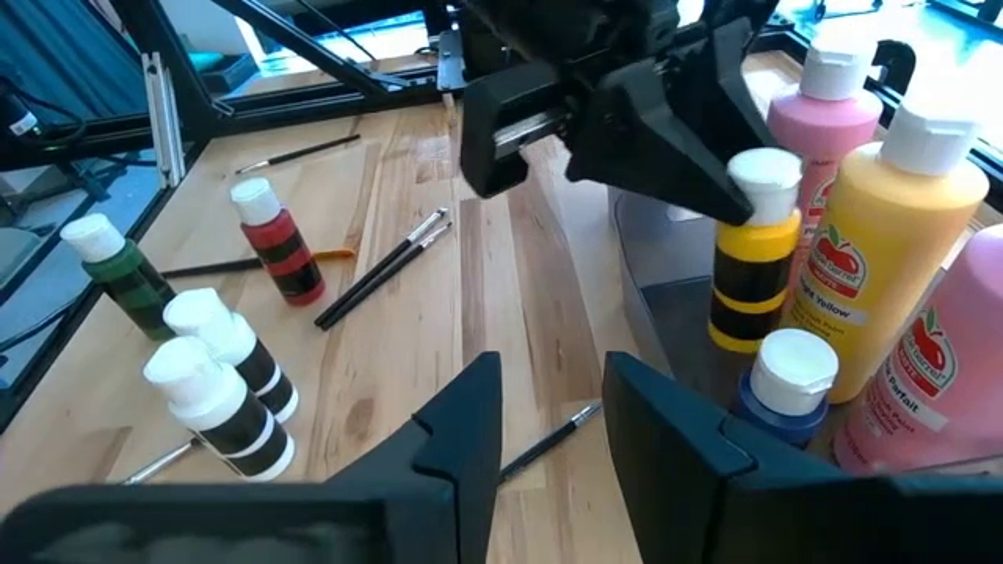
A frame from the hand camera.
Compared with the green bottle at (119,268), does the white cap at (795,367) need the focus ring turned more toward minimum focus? yes
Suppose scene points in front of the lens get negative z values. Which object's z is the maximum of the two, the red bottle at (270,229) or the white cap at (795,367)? the white cap
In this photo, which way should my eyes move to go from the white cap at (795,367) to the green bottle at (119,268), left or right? left
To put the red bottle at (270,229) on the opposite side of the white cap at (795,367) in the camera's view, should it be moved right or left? right
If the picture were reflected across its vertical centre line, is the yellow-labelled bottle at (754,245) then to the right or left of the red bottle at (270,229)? left
